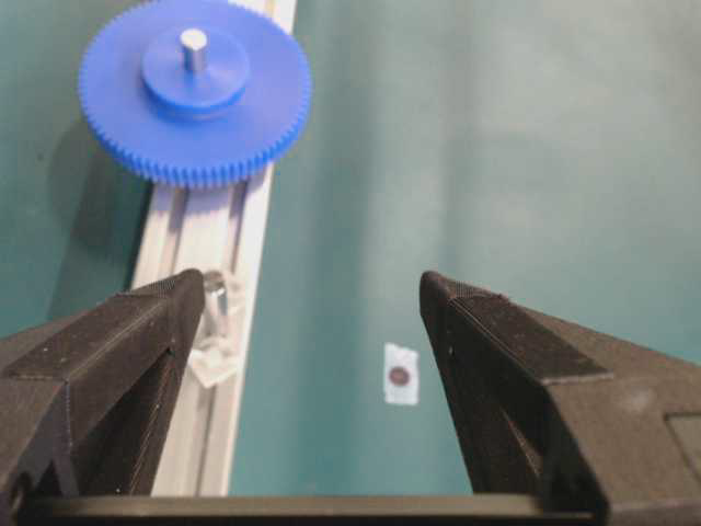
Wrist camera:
What distance separates the spot at (613, 141) from the camera?
A. 23.2 centimeters B. 45.9 centimeters C. 11.8 centimeters D. 6.0 centimeters
B
What's the camera's distance to the spot at (686, 244)?
A. 203.5 centimeters B. 19.1 centimeters C. 92.5 centimeters D. 42.1 centimeters
D
Identify whichever of the spot at (572, 252) and the spot at (652, 409) lies farther from the camera.
A. the spot at (572, 252) B. the spot at (652, 409)
A
Between the spot at (238, 384) and the spot at (474, 332), what's closest to the camera?
A. the spot at (238, 384) B. the spot at (474, 332)
B
What is the distance between the camera and the spot at (596, 327)?
A. 67.7 centimeters B. 21.5 centimeters C. 120.1 centimeters D. 38.2 centimeters
D
